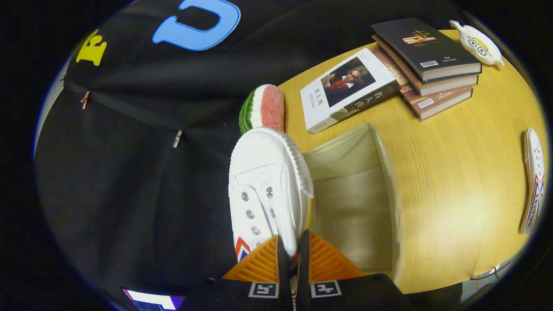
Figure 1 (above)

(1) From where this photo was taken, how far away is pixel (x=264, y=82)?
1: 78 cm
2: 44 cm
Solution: 1
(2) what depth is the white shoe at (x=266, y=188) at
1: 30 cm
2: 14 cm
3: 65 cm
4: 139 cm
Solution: 2
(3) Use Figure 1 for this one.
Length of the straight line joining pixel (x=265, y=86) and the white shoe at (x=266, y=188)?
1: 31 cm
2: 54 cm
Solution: 2
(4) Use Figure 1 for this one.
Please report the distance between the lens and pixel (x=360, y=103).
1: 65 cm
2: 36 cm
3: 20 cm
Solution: 2
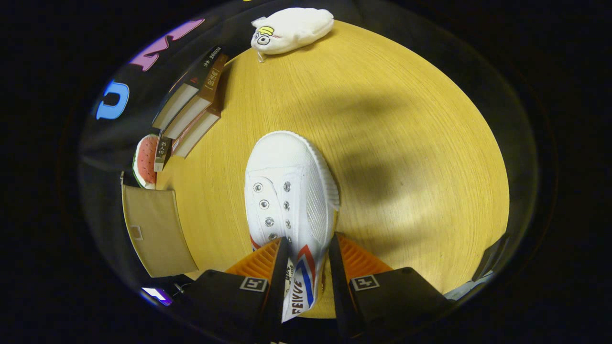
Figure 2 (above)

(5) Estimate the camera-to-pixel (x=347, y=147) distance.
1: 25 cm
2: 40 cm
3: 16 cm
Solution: 3
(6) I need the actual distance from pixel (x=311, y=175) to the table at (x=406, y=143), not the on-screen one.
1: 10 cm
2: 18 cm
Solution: 1
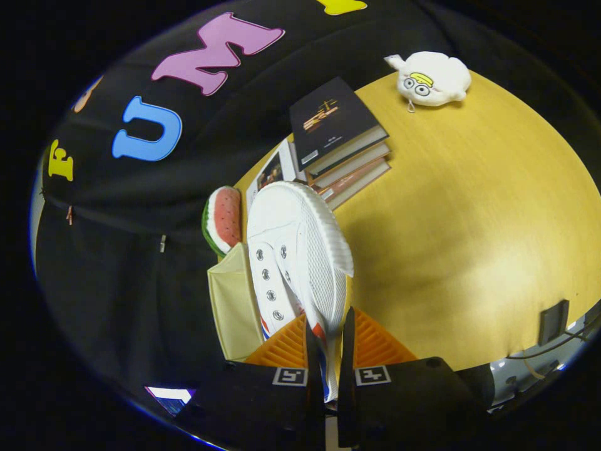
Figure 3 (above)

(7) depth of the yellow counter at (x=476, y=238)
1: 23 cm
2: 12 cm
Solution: 1
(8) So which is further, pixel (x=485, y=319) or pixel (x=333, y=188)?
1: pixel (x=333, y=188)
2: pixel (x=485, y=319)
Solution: 1
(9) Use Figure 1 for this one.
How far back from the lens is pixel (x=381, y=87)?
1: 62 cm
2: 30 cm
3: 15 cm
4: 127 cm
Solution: 2
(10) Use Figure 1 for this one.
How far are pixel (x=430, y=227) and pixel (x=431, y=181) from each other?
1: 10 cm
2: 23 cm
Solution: 1
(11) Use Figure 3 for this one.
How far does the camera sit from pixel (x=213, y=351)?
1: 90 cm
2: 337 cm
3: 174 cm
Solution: 1
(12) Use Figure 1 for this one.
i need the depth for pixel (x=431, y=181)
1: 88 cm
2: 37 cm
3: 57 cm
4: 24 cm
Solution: 4
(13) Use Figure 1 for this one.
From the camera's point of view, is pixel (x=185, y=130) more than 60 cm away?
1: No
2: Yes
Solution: 2
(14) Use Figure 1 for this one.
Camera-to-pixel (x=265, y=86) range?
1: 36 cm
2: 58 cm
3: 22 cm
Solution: 2
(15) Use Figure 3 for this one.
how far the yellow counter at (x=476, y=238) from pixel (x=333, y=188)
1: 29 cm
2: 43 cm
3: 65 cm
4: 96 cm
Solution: 1
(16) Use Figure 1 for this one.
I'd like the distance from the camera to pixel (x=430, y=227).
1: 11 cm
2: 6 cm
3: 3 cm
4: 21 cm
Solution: 4
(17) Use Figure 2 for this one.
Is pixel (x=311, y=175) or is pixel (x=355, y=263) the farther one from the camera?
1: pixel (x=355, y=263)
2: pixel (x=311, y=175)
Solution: 2
